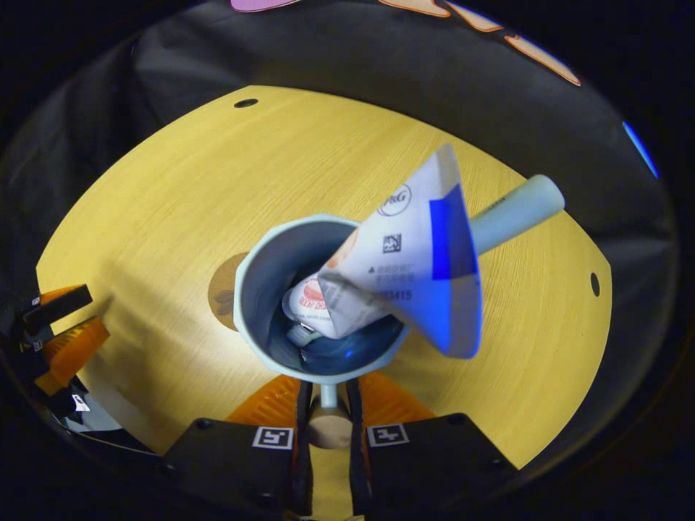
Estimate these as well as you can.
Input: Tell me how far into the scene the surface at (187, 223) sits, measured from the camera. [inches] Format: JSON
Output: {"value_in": 8.1}
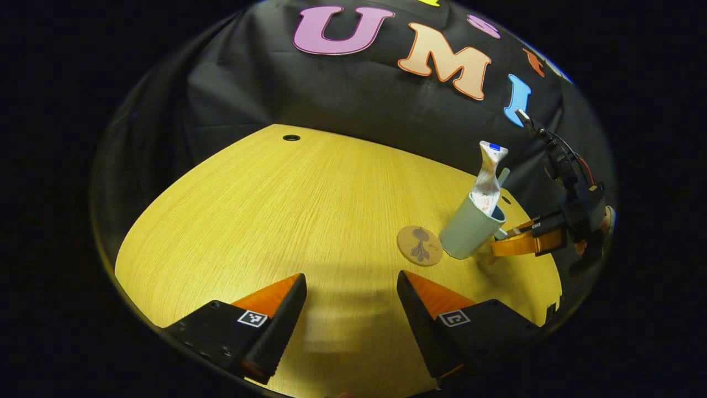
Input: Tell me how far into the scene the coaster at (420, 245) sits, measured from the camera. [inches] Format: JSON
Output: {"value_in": 10.2}
